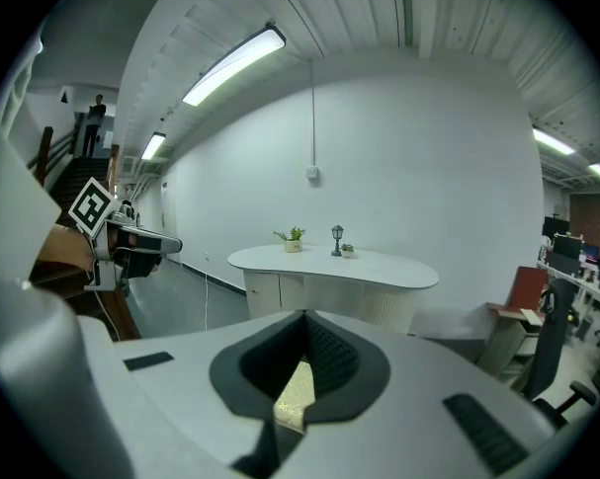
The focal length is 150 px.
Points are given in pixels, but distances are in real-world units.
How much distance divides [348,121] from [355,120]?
0.06m

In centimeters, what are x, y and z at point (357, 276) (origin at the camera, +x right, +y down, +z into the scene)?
(26.9, 17.4, 66.8)

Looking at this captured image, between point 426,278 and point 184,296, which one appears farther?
point 184,296

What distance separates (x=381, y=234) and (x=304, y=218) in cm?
65.9

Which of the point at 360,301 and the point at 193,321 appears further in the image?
the point at 193,321

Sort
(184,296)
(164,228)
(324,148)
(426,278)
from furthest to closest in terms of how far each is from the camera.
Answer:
1. (164,228)
2. (184,296)
3. (324,148)
4. (426,278)

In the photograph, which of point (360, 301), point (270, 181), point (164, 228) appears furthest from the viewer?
point (164, 228)

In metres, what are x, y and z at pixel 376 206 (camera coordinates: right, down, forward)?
(0.580, -0.248, 1.049)

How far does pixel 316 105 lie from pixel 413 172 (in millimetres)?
1055

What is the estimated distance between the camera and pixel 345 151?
3.554 ft

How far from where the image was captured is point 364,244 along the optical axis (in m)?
1.13

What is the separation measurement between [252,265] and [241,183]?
3.966 ft

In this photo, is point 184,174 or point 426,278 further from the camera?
point 184,174

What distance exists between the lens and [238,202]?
5.632 feet

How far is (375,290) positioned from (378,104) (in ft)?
4.64

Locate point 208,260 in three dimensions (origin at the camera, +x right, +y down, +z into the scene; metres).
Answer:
(-1.519, 0.347, 2.256)

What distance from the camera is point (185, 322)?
1.33 m

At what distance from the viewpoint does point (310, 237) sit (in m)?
1.34

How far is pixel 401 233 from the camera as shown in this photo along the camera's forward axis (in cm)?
98.8

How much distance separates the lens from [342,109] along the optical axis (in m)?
1.02

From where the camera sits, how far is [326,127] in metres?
1.11

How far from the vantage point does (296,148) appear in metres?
1.28

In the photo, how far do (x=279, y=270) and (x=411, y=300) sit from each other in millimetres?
719
